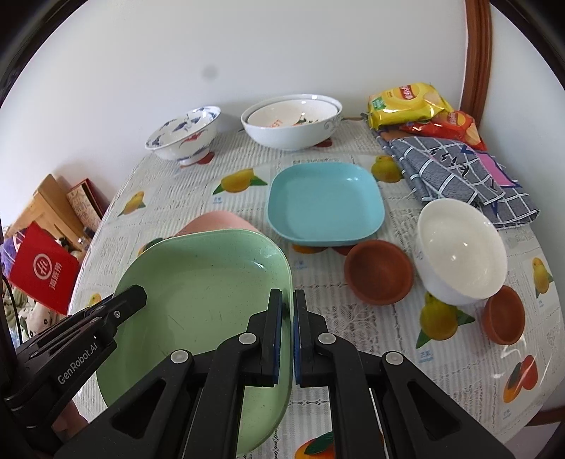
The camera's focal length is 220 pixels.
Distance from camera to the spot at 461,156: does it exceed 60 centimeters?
nope
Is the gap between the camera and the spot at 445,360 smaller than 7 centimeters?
nope
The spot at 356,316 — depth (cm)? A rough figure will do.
20 centimeters
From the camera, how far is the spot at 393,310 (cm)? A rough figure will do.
20 centimeters
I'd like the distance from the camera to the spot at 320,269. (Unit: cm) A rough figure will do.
24 centimeters
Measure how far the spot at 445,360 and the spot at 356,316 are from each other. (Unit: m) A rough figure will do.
0.11 meters
